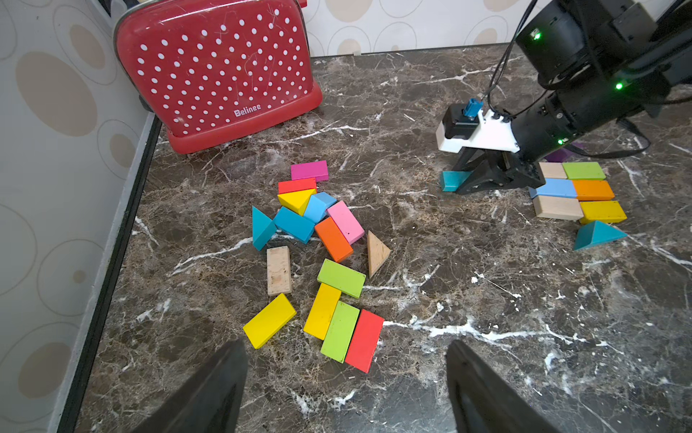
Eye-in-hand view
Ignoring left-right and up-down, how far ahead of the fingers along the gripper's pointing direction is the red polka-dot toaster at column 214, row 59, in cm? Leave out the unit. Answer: 32.1
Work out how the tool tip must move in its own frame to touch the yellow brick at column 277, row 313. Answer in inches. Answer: left by 3.2, down by 6.0, forward by 6.2
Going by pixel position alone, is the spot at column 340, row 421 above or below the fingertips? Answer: below
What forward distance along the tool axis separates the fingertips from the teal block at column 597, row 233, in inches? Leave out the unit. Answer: 8.8
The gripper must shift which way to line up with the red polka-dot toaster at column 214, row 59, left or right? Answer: left
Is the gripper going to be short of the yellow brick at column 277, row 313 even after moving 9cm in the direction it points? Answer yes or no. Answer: yes
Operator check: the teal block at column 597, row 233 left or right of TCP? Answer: right
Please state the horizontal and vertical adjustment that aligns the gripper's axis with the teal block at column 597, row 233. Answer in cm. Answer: right by 34.9, down by 8.1
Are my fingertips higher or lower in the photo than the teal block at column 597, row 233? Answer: lower
